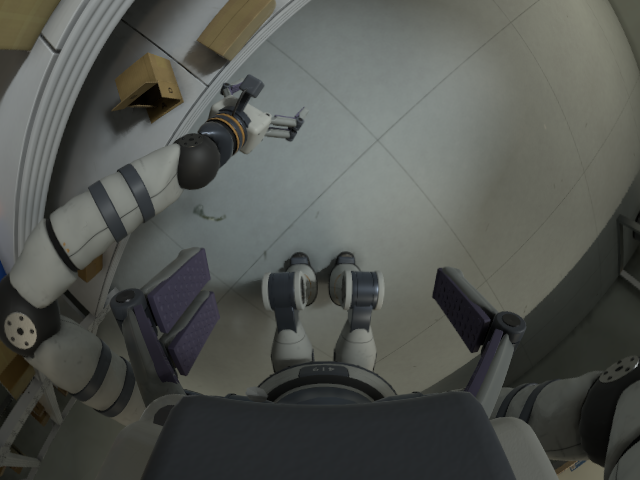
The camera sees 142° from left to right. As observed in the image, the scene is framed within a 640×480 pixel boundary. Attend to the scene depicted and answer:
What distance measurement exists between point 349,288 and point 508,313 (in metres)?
0.472

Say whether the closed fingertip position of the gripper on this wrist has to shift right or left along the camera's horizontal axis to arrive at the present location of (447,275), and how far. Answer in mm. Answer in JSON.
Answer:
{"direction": "right", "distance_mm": 62}

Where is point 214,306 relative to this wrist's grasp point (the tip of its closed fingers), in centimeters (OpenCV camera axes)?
(-6.0, 1.3, 0.1)

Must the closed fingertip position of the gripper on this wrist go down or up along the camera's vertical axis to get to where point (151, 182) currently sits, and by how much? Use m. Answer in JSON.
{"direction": "up", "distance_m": 0.081}

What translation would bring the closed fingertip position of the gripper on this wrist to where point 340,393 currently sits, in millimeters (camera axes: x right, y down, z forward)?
(29, 211, 215)

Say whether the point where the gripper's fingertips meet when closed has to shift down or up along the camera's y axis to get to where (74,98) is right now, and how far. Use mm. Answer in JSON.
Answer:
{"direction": "up", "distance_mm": 200}

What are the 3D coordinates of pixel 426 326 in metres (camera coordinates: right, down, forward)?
(0.504, 0.410, 1.104)

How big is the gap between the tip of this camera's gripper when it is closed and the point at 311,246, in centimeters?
80.5

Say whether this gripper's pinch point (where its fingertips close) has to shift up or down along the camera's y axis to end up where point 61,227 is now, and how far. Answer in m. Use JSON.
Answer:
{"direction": "up", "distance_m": 0.035}

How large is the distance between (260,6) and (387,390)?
83.7 centimetres

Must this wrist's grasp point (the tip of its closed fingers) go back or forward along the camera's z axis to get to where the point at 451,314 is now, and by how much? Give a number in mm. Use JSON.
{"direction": "back", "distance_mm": 23}

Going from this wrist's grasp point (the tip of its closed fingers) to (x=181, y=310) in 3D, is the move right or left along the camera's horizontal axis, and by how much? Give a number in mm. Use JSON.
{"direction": "left", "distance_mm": 62}

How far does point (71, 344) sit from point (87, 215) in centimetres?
13.4

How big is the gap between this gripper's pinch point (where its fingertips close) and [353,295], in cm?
43.5

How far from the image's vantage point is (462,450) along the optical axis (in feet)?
0.044

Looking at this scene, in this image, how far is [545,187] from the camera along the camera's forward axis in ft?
2.679

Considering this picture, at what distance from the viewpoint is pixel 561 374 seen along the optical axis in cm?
110.3

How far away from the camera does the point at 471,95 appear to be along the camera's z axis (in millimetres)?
696

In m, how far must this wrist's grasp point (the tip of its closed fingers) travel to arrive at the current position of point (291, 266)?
0.797

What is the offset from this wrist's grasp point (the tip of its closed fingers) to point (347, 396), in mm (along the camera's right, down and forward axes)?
(39, 209, 203)
